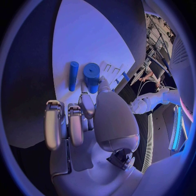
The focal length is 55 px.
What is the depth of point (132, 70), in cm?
38.5
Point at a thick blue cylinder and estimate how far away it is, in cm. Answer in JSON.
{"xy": [92, 75], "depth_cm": 9.7}
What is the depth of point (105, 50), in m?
0.10
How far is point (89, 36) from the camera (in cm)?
6.6
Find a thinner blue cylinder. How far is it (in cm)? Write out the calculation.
Pixel: (73, 75)
Edges: (71, 91), (74, 61)
Size in pixels = √((74 − 71)² + (91 − 61)²) = 30 px
True size ≈ 5.0 cm
Distance = focal length × true size / size in pixels = 55 × 5.0 / 30 = 9.2 cm
